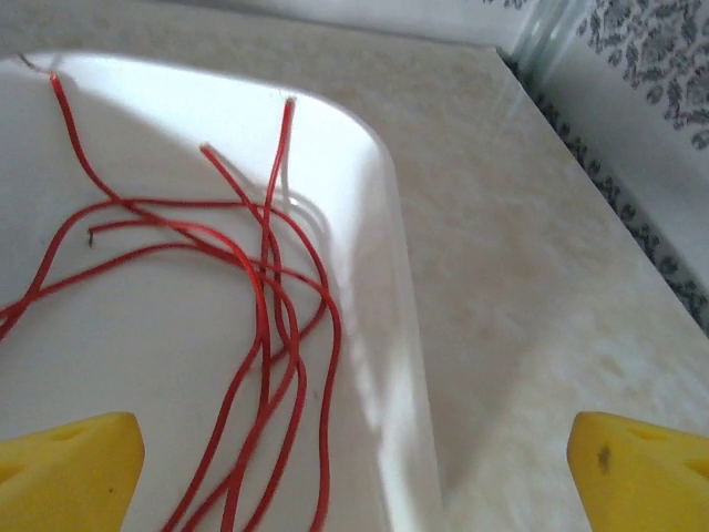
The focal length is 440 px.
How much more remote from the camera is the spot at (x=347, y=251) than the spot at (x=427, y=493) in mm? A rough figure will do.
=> 106
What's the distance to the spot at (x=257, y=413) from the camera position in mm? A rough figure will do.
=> 165
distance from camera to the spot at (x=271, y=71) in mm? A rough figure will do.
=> 327
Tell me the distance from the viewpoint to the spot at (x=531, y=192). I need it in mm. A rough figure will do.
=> 305
